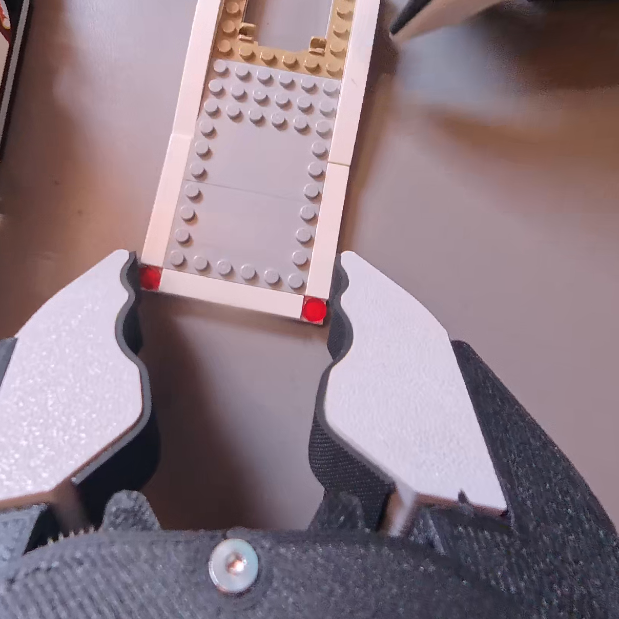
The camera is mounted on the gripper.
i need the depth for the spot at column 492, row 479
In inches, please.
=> 3 in or so.
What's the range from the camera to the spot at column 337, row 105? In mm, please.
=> 150 mm from the camera.
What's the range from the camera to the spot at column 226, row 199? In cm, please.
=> It's 14 cm away.
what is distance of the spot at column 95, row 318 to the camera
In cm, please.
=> 9 cm or so.
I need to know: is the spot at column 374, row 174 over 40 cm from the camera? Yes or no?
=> No
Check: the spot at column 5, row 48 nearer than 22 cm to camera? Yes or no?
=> Yes
